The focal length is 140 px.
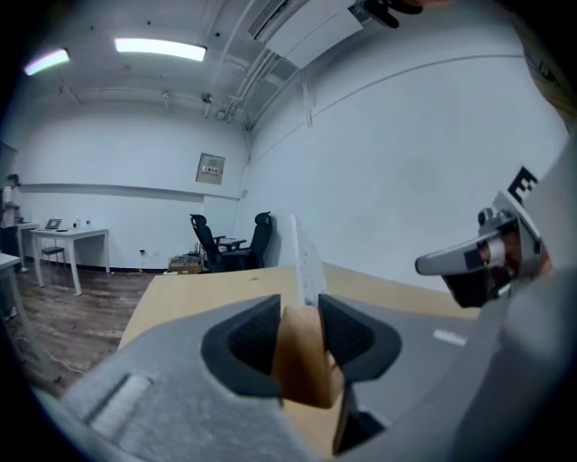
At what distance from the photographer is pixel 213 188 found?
2.107 metres

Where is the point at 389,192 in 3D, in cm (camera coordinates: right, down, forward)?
(52.1, -19.8, 64.2)

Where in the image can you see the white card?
(306, 257)

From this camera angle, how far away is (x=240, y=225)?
2385 millimetres

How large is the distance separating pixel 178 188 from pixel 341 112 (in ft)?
7.928

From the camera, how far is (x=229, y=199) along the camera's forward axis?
2308mm

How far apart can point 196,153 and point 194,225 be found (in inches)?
51.89

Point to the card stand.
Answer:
(306, 365)

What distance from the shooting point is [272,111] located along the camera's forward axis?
5.938 ft

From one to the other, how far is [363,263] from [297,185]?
883mm

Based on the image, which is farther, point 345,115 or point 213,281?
point 345,115

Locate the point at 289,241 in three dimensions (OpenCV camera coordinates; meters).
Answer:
(-0.033, 0.119, 1.300)

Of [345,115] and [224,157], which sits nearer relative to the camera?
[345,115]

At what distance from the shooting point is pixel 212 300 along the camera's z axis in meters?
0.367

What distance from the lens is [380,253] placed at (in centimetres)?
66.5

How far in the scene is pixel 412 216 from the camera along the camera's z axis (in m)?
0.544

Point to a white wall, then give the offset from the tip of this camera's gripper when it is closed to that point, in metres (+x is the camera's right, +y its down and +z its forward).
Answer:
[406, 163], offset (0.589, -0.400, 0.449)

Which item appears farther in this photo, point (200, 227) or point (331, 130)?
point (200, 227)

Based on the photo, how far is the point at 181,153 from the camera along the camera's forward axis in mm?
1701

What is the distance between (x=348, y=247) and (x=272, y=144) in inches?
66.48
